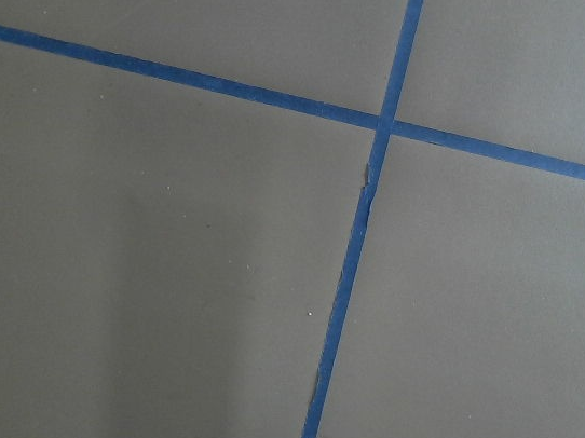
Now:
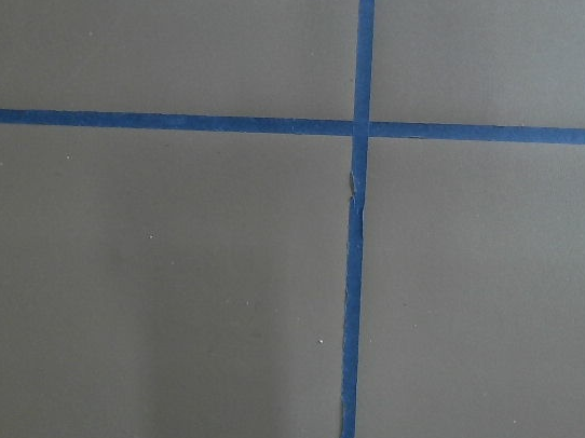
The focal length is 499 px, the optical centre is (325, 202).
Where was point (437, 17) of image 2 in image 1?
[476, 35]
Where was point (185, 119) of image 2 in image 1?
[221, 82]
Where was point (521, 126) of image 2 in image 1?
[531, 152]
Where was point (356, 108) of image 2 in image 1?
[384, 105]
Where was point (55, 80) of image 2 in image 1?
[102, 19]
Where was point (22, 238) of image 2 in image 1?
[42, 166]
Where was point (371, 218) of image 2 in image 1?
[378, 210]
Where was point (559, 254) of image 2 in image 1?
[540, 274]
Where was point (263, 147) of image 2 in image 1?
[291, 124]
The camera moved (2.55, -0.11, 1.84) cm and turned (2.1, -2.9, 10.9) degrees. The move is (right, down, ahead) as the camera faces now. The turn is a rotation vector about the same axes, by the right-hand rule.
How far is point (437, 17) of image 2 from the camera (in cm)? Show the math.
In image 1: (476, 35)
Lens distortion: small
With the camera's turn undone = (476, 35) rotated by (-2.1, 2.9, -10.9) degrees = (469, 25)
Parallax in x = 469 - 437 = 32 px
Pixels from centre = 469 - 325 = 144 px
Depth = (focal length * move right - pixels from centre * move ahead) / parallax = (499 * 2.55 - 144 * 1.84) / 32 = (1272.45 - 264.96) / 32 = 1007.49 / 32 = 31.5 cm
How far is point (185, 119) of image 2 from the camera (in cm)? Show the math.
In image 1: (221, 82)
Lens distortion: small
With the camera's turn undone = (221, 82) rotated by (-2.1, 2.9, -10.9) degrees = (229, 121)
Parallax in x = 229 - 185 = 44 px
Pixels from centre = 229 - 325 = -96 px
Depth = (focal length * move right - pixels from centre * move ahead) / parallax = (499 * 2.55 - (-96) * 1.84) / 44 = (1272.45 - (-176.64)) / 44 = 1449.09 / 44 = 32.9 cm
